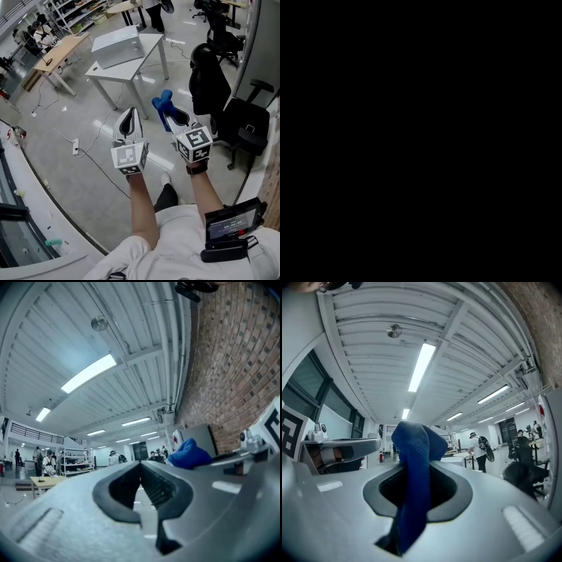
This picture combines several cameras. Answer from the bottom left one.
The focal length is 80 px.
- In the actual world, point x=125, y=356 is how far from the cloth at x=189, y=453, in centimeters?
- 168.6 centimeters.
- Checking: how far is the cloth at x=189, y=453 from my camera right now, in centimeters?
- 12.2 centimeters.
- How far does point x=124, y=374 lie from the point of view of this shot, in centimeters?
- 161.1 centimeters.
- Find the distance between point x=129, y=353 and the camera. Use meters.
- 1.189 meters.
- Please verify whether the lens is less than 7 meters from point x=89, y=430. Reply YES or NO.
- YES.
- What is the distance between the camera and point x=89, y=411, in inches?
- 102.6 inches.
